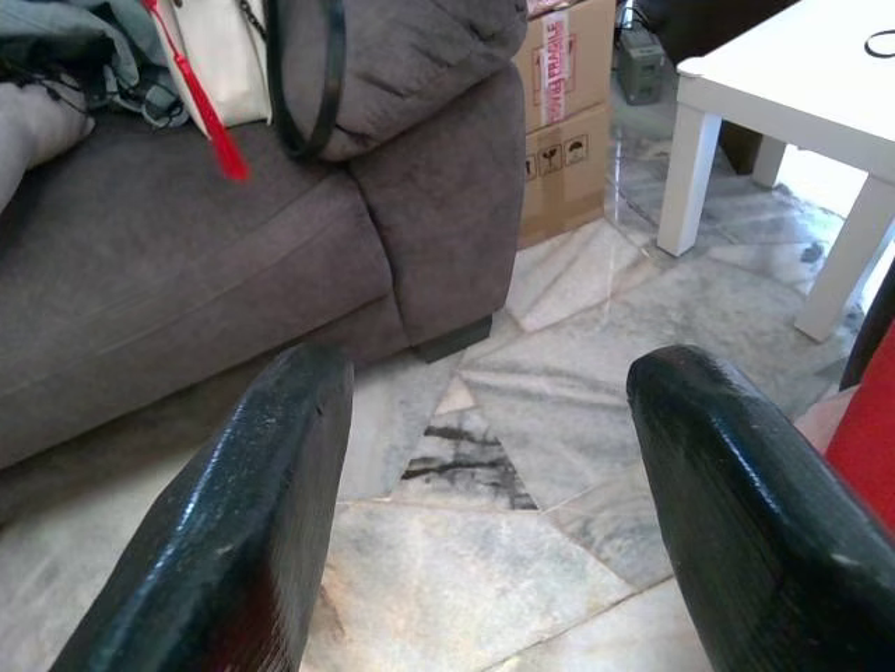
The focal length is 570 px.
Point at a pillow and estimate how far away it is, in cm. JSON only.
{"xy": [38, 125], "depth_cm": 59.0}
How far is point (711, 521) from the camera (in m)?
0.072
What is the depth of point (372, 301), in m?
0.747
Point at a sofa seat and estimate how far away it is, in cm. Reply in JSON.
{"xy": [150, 269], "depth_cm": 58.9}
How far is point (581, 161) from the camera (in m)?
0.967
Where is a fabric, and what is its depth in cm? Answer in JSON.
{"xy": [417, 52], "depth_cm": 53.0}
